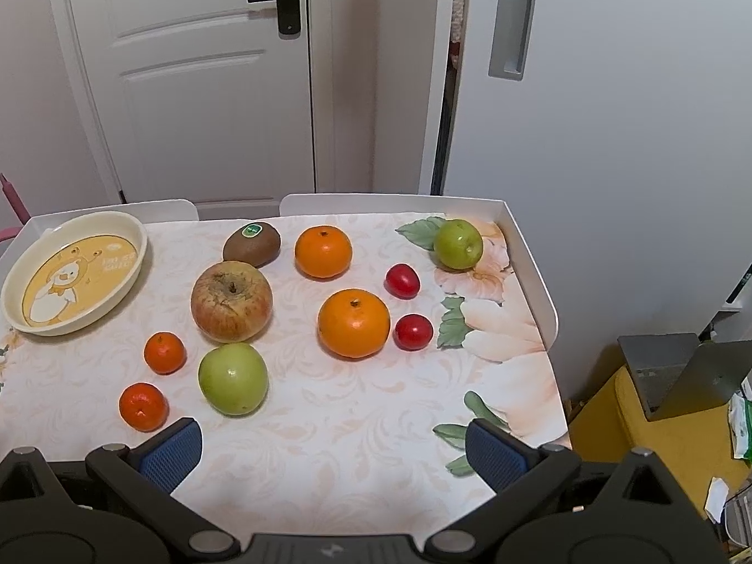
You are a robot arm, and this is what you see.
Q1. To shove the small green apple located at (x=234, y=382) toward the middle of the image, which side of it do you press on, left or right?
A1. Left

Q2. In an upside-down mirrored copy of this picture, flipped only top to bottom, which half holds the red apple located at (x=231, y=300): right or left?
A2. Left

